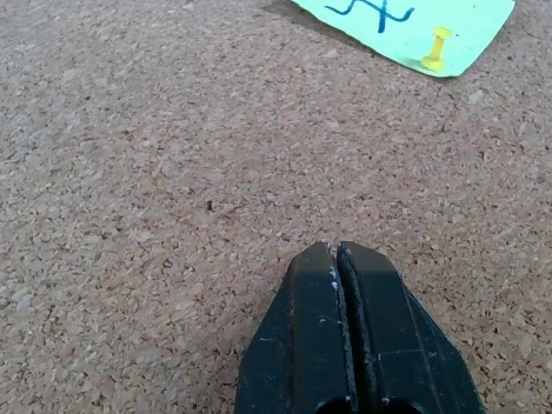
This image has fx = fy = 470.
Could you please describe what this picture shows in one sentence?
A black two-fingered gripper points at a speckled brown cork surface, with a light green note bearing blue marker writing held by a yellow pushpin near the top edge.
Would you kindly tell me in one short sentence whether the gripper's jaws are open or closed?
The gripper's jaws are closed, or very nearly so.
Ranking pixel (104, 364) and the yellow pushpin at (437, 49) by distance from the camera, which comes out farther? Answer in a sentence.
Between pixel (104, 364) and the yellow pushpin at (437, 49), the object deeper in the scene is the yellow pushpin at (437, 49).
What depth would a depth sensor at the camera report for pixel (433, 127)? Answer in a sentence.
From where the picture was taken, pixel (433, 127) is about 13.7 cm away.
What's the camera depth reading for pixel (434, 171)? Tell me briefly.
Pixel (434, 171) appears at a camera distance of 12.6 cm.
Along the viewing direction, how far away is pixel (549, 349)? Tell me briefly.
Looking through the camera, pixel (549, 349) is about 9.4 cm away.
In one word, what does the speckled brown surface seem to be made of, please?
Cork
